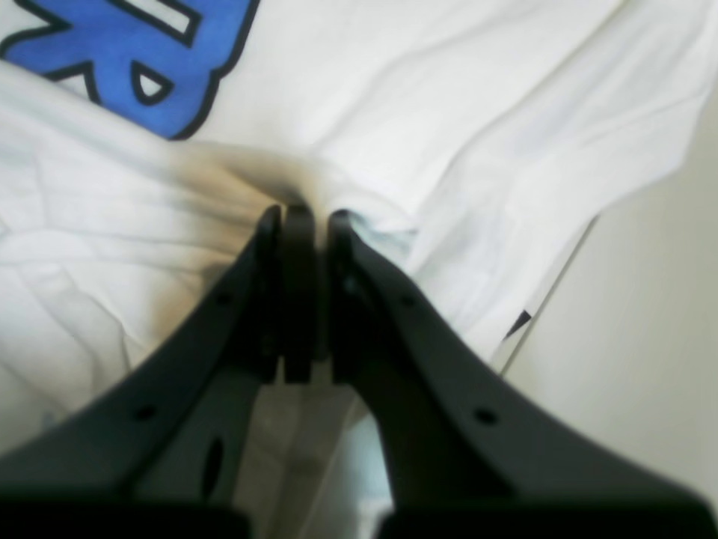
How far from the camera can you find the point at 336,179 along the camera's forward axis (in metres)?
0.12

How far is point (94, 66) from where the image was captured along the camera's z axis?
0.12m

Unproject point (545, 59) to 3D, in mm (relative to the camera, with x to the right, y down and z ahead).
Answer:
(58, -66, 136)

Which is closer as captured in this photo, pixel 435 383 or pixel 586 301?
pixel 435 383

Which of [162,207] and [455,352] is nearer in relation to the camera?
[455,352]

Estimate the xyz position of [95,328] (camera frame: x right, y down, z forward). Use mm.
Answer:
(-81, 18, 118)

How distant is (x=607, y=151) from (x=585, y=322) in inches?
2.35

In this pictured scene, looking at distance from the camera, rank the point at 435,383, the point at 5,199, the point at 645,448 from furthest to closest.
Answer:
the point at 645,448 > the point at 5,199 > the point at 435,383

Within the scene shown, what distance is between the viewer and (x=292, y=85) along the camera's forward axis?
0.13 m

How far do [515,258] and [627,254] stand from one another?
5.0 cm

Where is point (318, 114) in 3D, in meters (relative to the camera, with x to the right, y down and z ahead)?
(-0.013, -0.049, 0.128)

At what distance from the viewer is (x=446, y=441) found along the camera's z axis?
6.0 centimetres

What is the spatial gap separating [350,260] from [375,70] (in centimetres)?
6.9

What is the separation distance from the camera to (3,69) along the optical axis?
11.5 centimetres

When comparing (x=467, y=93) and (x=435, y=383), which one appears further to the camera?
(x=467, y=93)

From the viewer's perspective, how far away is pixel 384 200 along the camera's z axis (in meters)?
0.13

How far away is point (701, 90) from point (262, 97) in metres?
0.14

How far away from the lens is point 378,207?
0.415 ft

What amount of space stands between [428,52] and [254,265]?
9.1cm

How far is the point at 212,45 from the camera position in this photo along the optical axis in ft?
0.41

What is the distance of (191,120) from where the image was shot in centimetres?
12.6

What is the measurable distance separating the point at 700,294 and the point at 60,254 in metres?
0.22

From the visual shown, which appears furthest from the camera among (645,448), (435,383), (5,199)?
(645,448)
